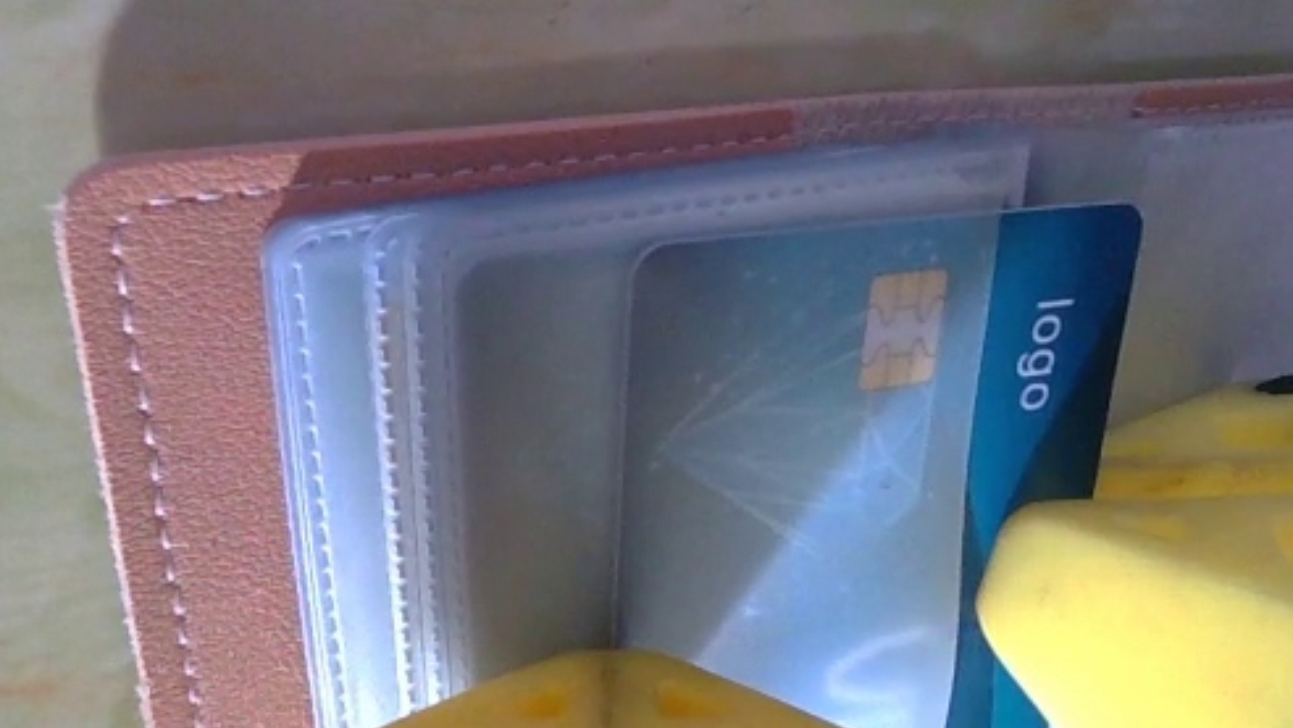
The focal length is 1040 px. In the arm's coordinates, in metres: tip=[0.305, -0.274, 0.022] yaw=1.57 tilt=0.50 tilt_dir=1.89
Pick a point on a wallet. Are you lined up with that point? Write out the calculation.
Wallet: at (1283, 190)
Where the gripper would land: (608, 642)
Offset right in the picture ≈ 0.082 m
Offset up in the picture ≈ 0.035 m
Picture right, in the arm's axes = (cos(yaw), sin(yaw)) = (cos(1.57), sin(1.57)) = (0.001, 1.000)
Picture up, in the arm's axes = (-sin(yaw), cos(yaw)) = (-1.000, 0.001)
Move = offset right × picture right + offset up × picture up = 0.082 × (0.001, 1.000) + 0.035 × (-1.000, 0.001) = (-0.035, 0.082) m
Target = tip + move = (0.305, -0.274) + (-0.035, 0.082) = (0.270, -0.192) m
Distance to move = √((-0.035)² + 0.082²) = 0.089 m
Lined up (within 0.02 m)? 0.089 ≥ 0.02, so no
